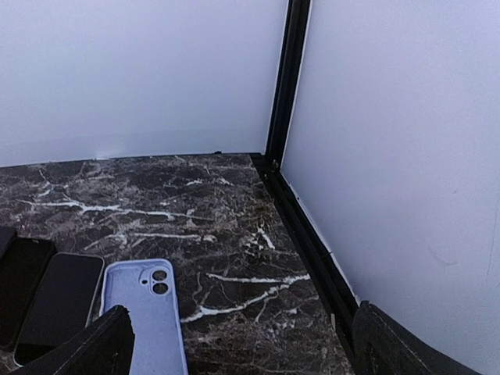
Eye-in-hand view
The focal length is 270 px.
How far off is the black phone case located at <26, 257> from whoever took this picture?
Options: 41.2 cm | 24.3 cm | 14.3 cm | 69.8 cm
24.3 cm
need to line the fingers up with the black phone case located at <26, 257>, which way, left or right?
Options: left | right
left
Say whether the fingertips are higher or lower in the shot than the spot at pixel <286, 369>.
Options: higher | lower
higher
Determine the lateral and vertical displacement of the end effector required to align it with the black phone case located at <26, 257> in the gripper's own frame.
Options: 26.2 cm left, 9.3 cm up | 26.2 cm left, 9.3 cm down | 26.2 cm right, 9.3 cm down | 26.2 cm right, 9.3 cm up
26.2 cm left, 9.3 cm down
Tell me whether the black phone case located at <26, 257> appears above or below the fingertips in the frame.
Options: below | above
above
